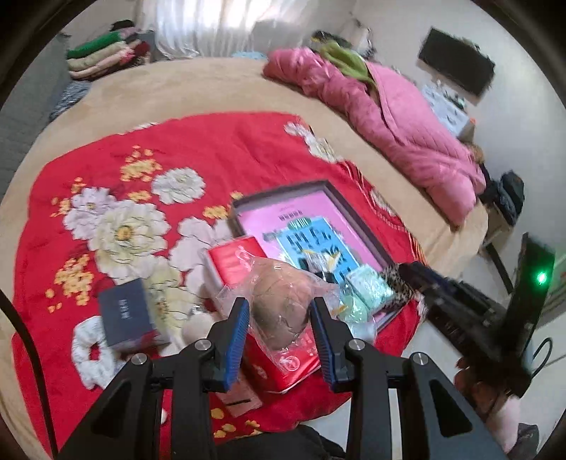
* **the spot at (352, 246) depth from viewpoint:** 40.6 cm.
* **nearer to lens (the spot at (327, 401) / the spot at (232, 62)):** The spot at (327, 401).
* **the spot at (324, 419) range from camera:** 61.8 cm.
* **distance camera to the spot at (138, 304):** 21.2 cm.
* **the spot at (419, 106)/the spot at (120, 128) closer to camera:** The spot at (120, 128).
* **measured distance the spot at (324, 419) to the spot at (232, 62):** 200.6 cm.
